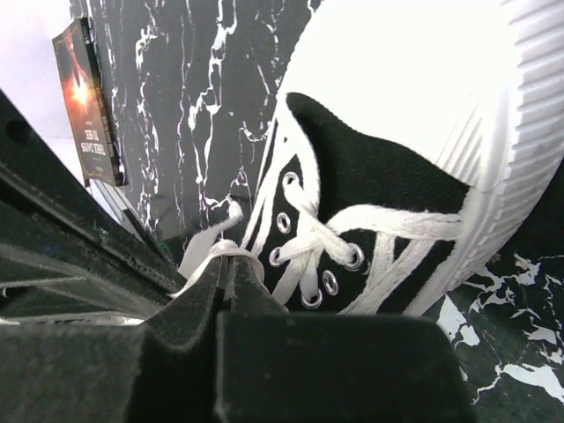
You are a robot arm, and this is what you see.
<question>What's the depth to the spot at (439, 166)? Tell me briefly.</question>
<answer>The distance between the lens and the spot at (439, 166) is 9.6 cm.</answer>
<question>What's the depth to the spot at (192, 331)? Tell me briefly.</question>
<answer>The distance between the lens and the spot at (192, 331) is 7.1 cm.</answer>
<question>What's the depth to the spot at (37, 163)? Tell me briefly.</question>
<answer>The distance between the lens and the spot at (37, 163) is 11.6 cm.</answer>
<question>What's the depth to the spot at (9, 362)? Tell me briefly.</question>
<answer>The distance between the lens and the spot at (9, 362) is 2.9 cm.</answer>
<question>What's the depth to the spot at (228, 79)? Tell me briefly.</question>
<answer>The distance between the lens and the spot at (228, 79) is 23.4 cm.</answer>
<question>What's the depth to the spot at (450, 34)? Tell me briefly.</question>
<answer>The distance between the lens and the spot at (450, 34) is 8.9 cm.</answer>
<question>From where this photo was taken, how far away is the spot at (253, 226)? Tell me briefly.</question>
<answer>The spot at (253, 226) has a depth from the camera of 16.3 cm.</answer>
